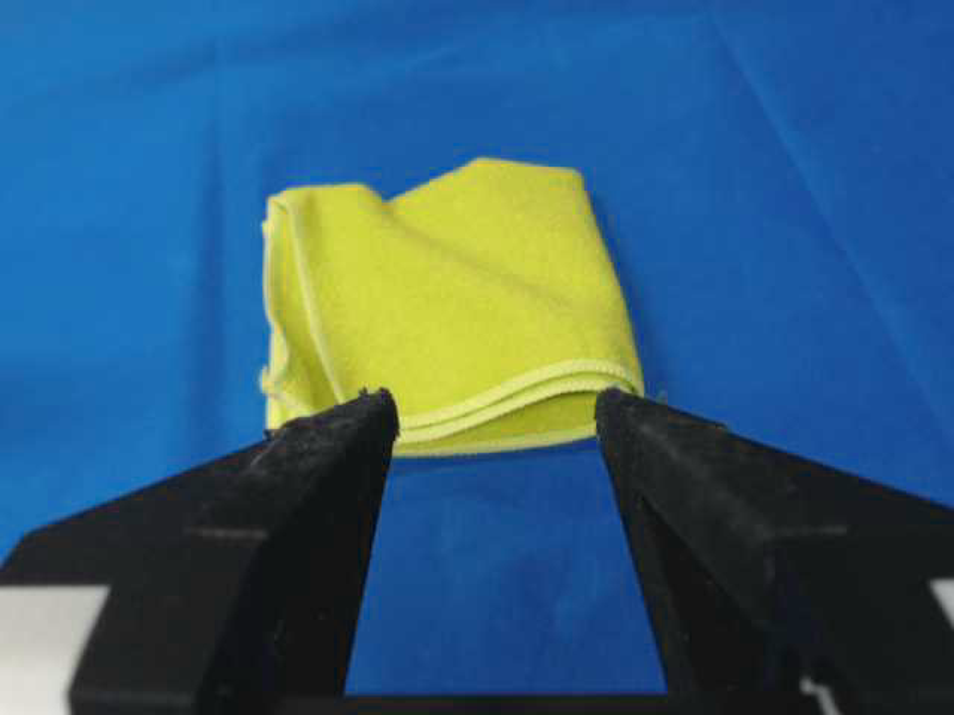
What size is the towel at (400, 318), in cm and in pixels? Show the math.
Actual size ≈ 14.3 cm
Opposite edges: (270, 339), (618, 285)
Apparent size = √((618 − 270)² + (339 − 285)²) = 352 px
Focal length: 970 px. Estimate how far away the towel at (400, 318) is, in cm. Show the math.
Distance from the camera = focal length × actual size / apparent size = 970 × 14.3 / 352 = 39.4 cm
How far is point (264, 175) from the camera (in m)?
0.49
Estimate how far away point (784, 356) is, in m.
0.38
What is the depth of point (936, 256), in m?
0.40
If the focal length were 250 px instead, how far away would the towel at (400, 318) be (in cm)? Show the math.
Distance from the camera = focal length × actual size / apparent size = 250 × 14.3 / 352 = 10.2 cm
